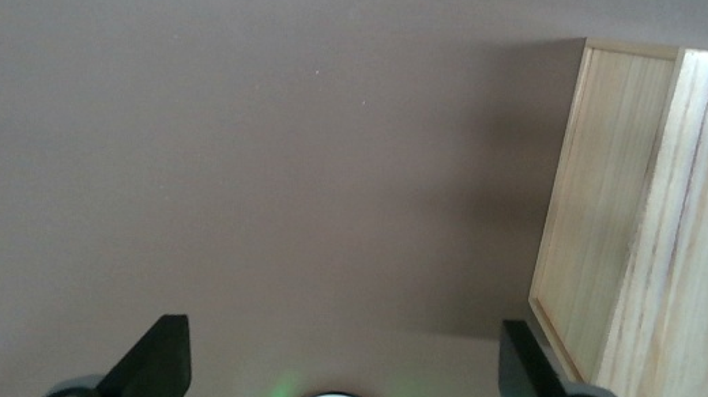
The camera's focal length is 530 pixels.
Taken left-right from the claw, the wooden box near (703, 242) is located 28.8 cm right.
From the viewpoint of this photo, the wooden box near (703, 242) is 44.9 cm away.
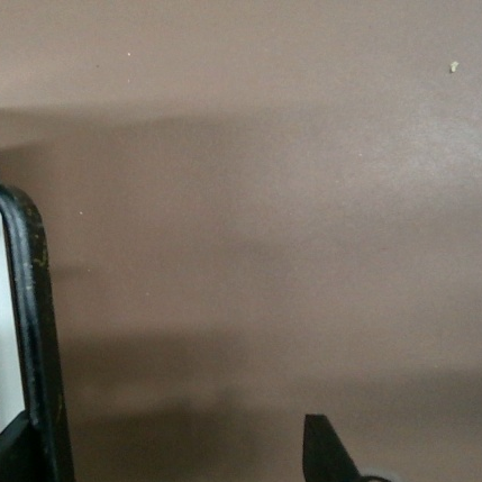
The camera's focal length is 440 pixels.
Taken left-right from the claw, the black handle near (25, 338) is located 4.5 cm left.
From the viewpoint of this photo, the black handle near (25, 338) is 13.5 cm away.
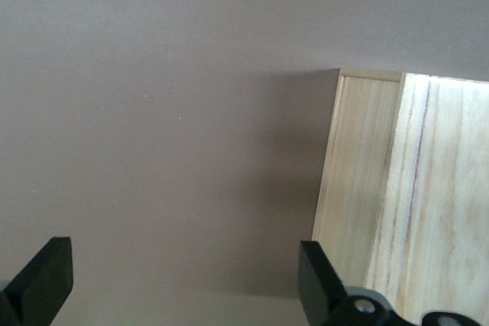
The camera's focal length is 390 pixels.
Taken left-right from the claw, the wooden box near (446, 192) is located 27.8 cm right.
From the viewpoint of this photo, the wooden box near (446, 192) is 43.5 cm away.
